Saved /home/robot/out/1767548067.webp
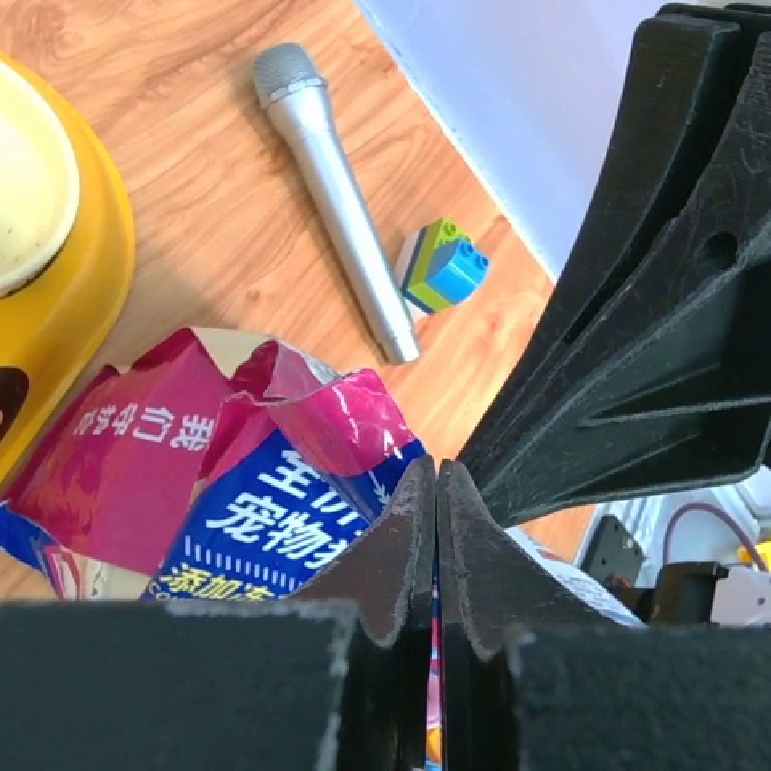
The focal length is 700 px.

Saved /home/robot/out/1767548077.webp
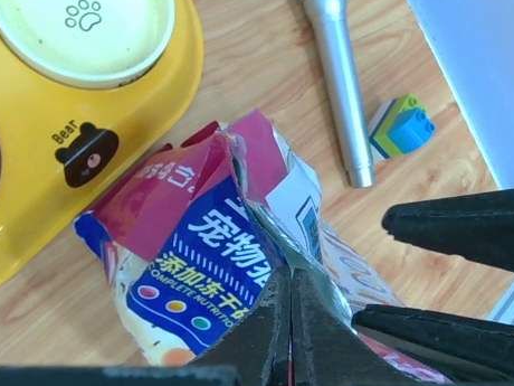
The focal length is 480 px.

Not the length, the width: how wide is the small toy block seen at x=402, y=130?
6.6 cm.

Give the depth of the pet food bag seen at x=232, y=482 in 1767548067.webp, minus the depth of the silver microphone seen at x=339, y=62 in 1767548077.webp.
-27.9 cm.

